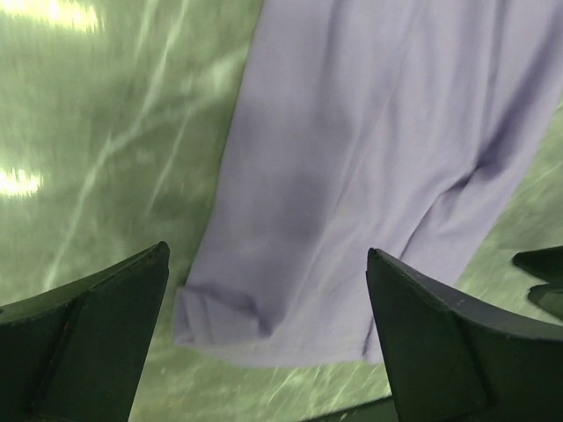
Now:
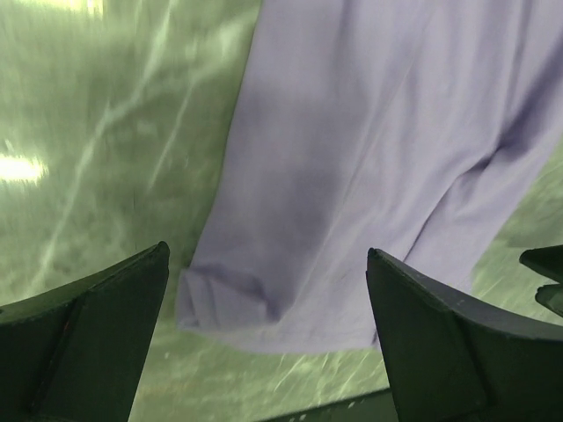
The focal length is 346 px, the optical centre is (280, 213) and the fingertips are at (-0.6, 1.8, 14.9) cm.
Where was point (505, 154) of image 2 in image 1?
[483, 172]
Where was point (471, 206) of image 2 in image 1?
[452, 222]
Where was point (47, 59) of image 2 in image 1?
[53, 97]
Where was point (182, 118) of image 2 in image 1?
[178, 146]
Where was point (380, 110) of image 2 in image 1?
[364, 134]
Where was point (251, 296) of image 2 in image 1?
[244, 312]
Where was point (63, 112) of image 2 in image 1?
[68, 145]
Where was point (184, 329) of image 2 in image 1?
[180, 344]
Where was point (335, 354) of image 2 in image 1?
[326, 367]
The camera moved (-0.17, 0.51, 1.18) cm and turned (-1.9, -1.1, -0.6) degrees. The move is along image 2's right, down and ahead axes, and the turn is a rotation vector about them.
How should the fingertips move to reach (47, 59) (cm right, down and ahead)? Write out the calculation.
Same point in image 1: (53, 97)
Lens distortion: small
With the camera's turn undone = (53, 97) rotated by (1.9, 1.1, 0.6) degrees = (61, 83)
Disparity in y = 83 - 59 = 24 px
Pixels from centre = 83 - 213 = -130 px
Depth = (focal length * move down - pixels from centre * move ahead) / disparity = (346 * 0.51 - (-130) * 1.18) / 24 = (176.46 - (-153.4)) / 24 = 329.86 / 24 = 13.7 cm
Right of the camera ≈ -9.4 cm
Down from the camera ≈ -6.2 cm
Offset = (right, down, depth) - fingertips = (-9.4, -6.2, 13.7) - (-0.6, 1.8, 14.9) = (-8.8, -8.0, -1.2) cm
Would closing now pinch that exact spot? no
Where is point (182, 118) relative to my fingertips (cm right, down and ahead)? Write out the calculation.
Same point in image 1: (178, 146)
Lens distortion: small, but the shift is too small to rely on once the turn is undone
Estimated depth ≈ 16.3 cm
Right of the camera = (x - centre x) * depth / focal length = (182 - 280) * 16.3 / 346 = -4.6 cm
Down from the camera = (y - centre y) * depth / focal length = (118 - 213) * 16.3 / 346 = -4.5 cm
Offset = (right, down, depth) - fingertips = (-4.6, -4.5, 16.3) - (-0.6, 1.8, 14.9) = (-4.0, -6.3, 1.4) cm
Would closing now pinch that exact spot? no
